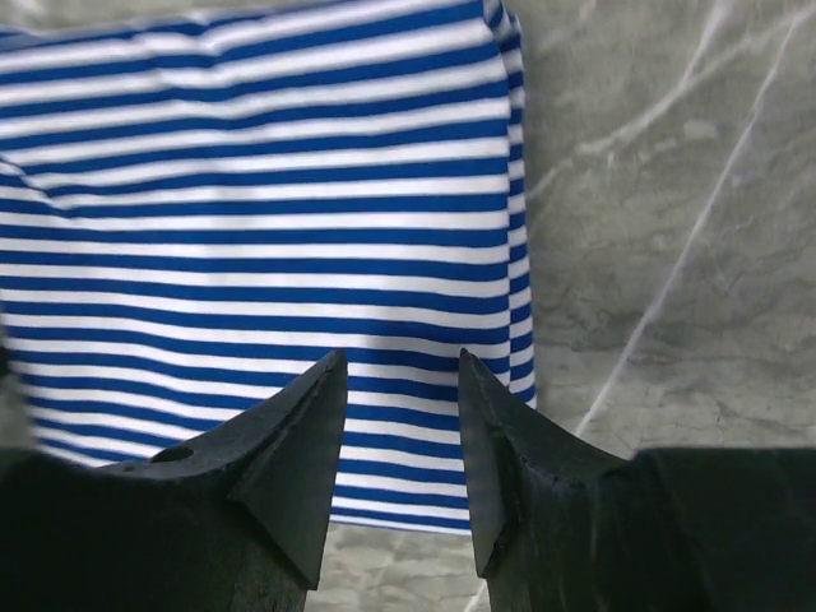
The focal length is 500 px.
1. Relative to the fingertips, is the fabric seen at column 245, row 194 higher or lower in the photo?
In the photo, the fabric seen at column 245, row 194 appears higher than the fingertips.
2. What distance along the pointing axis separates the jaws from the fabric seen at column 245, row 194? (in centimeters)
5.1 centimeters ahead.
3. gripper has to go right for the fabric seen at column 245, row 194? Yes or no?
No.
